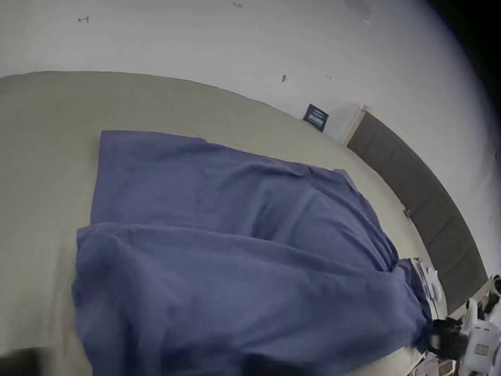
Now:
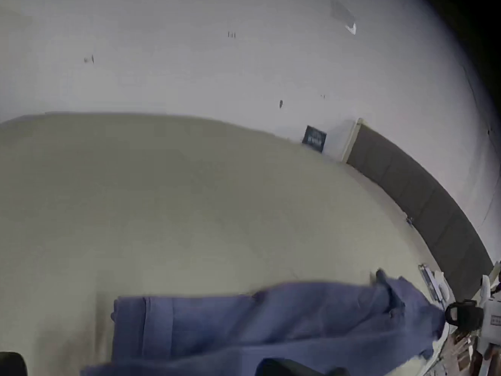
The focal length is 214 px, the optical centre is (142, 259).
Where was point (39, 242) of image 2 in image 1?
[5, 187]
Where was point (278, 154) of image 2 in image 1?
[277, 124]
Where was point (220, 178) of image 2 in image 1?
[213, 134]
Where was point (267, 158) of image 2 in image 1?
[265, 125]
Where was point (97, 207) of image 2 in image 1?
[73, 151]
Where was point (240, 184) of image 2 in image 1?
[235, 142]
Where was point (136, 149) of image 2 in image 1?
[125, 102]
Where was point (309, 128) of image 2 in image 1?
[311, 106]
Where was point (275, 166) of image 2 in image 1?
[274, 133]
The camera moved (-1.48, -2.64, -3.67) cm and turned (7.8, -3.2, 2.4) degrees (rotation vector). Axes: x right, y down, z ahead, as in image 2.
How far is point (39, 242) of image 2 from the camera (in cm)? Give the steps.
Match in image 1: (5, 187)
Lens distortion: too large to triangulate
Estimated depth ≈ 27.1 cm
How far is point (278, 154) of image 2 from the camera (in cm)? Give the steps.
Match in image 1: (277, 124)
Lens distortion: too large to triangulate
Estimated depth ≈ 59.9 cm
